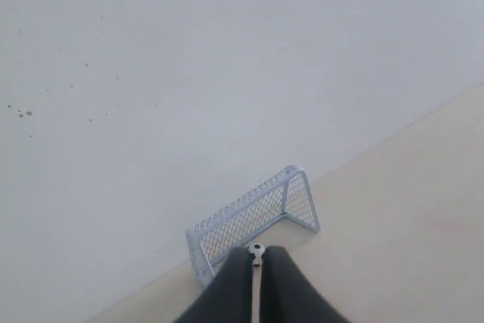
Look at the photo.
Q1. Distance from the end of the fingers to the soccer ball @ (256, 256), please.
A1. about 0.5 inches

